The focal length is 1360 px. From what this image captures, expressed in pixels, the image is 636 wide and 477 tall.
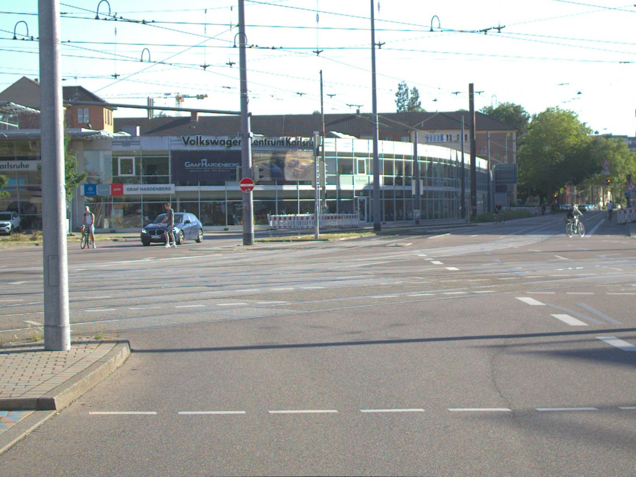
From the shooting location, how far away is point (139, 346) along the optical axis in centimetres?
1455

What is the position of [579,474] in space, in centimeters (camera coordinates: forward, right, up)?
(820, 157, -141)

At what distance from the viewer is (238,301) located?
74.0ft

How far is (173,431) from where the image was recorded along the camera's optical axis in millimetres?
9678

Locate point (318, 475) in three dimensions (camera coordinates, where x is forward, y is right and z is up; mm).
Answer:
(8080, 0, -1394)

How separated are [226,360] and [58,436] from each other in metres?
4.88

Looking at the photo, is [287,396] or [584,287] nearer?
[287,396]

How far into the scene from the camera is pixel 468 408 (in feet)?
36.1

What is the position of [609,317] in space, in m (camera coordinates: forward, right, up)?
(19.35, 4.14, -1.11)

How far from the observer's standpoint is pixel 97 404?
1080 cm

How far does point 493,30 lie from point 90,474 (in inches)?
973

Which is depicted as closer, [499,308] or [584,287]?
[499,308]

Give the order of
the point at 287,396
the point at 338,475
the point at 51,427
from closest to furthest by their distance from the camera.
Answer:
the point at 338,475, the point at 51,427, the point at 287,396

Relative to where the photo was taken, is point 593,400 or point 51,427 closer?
point 51,427

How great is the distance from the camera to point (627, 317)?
19.3 m

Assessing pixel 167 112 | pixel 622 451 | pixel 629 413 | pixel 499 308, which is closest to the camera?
pixel 622 451

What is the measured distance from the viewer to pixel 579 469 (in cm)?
837

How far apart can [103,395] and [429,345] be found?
18.0ft

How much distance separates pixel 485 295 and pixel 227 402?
12611mm

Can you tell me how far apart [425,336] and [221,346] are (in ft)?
8.83

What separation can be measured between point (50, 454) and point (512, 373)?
19.7 ft

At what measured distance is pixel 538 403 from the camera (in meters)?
11.3

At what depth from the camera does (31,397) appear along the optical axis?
10.4 metres
